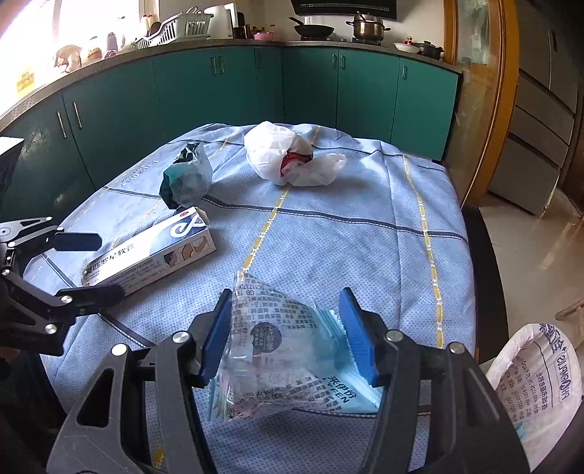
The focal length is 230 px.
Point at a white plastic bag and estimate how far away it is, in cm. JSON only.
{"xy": [268, 142], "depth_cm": 22.4}
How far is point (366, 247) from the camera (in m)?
0.188
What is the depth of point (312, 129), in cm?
35.7
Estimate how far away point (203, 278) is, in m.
0.169
